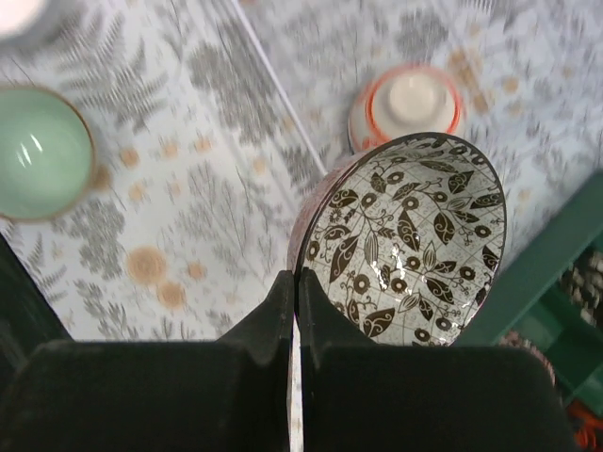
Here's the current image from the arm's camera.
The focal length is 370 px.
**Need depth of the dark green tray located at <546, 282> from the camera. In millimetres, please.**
About 346 mm.

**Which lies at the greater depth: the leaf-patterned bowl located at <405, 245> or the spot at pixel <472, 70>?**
The spot at pixel <472, 70>.

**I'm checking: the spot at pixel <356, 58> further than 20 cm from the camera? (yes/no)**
Yes.

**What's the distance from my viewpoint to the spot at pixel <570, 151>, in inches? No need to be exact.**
About 17 in.

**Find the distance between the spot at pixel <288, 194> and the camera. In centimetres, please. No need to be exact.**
About 40 cm.

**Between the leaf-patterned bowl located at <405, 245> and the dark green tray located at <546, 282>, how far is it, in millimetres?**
About 224 mm.

